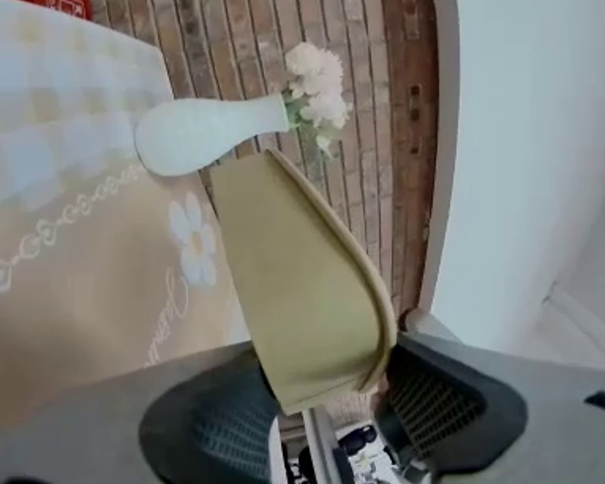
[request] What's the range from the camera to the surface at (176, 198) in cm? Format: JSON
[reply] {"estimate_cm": 38}
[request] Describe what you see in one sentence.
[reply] My gripper is holding a tan object with a curved edge beside a table with a patterned cloth and a white vase of pale flowers, with a brick-patterned surface behind.
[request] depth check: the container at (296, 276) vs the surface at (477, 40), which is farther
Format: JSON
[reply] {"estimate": "surface at (477, 40)"}
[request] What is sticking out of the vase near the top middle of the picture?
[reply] It is a bunch of white flowers.
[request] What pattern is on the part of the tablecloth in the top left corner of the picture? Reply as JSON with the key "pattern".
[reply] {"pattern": "checked"}
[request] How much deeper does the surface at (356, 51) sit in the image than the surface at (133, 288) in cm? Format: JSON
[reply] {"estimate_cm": 29}
